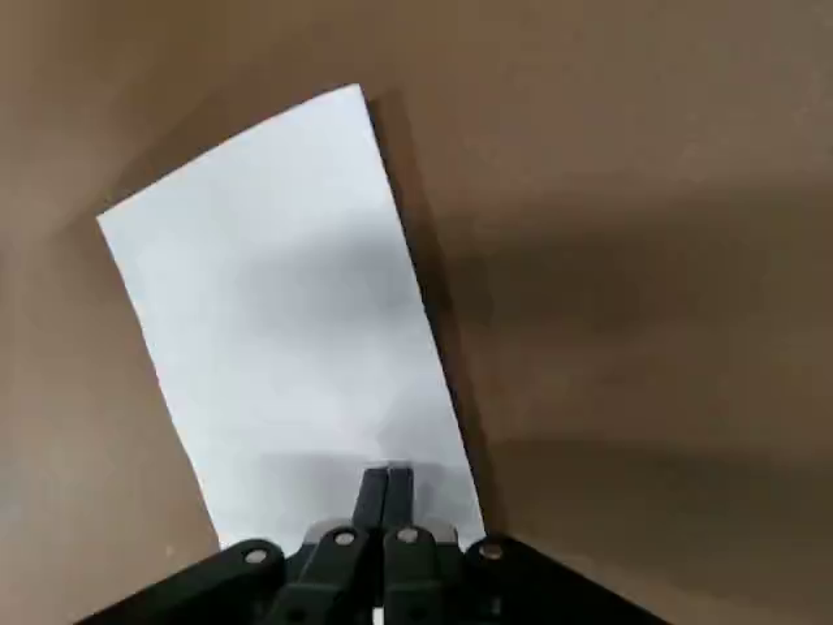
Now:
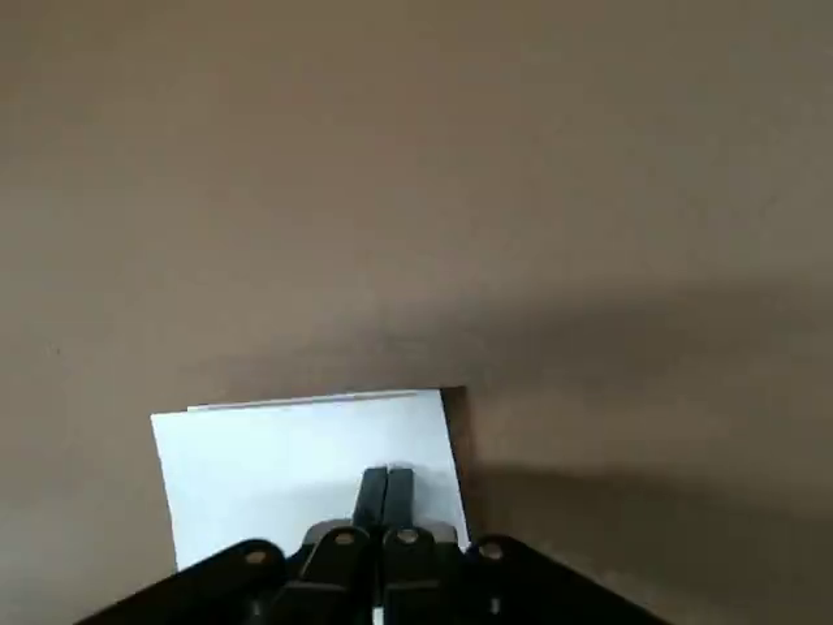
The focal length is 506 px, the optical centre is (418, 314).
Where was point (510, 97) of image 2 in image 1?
out of view
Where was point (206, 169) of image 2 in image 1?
out of view
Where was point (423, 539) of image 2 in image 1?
on the gripper
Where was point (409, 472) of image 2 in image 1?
on the gripper
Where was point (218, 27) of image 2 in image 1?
out of view
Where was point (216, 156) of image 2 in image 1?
out of view
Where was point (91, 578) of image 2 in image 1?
[76, 419]
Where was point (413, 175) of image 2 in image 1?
out of view
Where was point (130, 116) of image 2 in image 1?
out of view
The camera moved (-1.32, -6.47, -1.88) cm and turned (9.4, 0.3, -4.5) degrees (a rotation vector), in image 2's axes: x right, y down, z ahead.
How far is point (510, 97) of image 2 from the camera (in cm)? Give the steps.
Same point in image 1: out of view, so can't triangulate
Depth ≈ 14.5 cm
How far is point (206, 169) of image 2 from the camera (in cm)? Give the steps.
Same point in image 1: out of view, so can't triangulate
Depth ≈ 22.1 cm
